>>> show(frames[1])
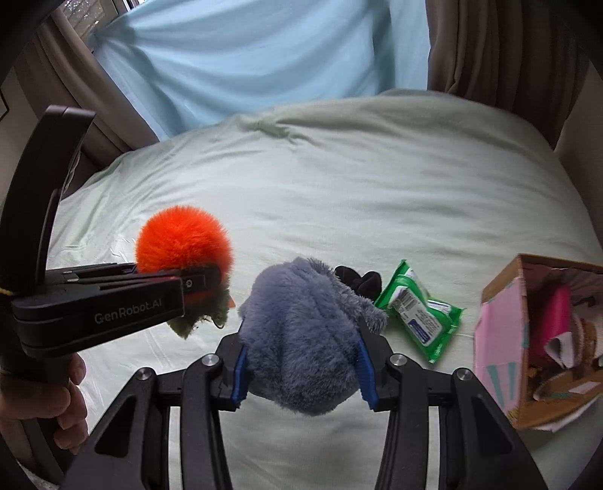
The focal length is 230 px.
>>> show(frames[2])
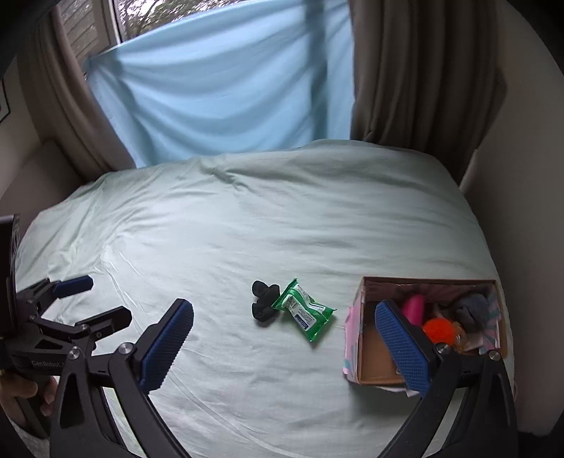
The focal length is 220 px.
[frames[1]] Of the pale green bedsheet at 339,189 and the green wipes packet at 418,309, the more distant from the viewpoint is the pale green bedsheet.
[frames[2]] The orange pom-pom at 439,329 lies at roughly 11.1 inches from the camera.
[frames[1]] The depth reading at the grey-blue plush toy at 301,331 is 3.7 inches.
